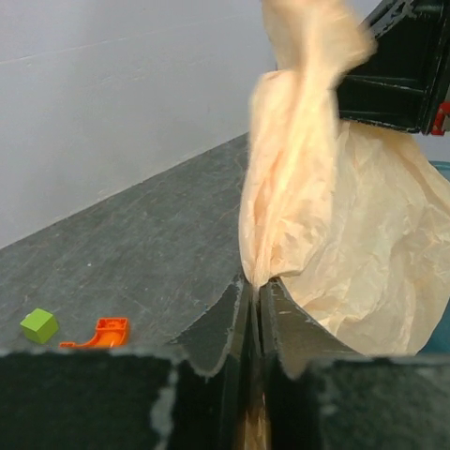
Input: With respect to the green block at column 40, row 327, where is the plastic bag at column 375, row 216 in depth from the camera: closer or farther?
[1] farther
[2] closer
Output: 2
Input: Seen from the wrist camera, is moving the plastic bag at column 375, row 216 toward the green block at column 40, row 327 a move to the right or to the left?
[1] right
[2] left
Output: 2
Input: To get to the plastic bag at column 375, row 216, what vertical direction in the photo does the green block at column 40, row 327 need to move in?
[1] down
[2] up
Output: 2
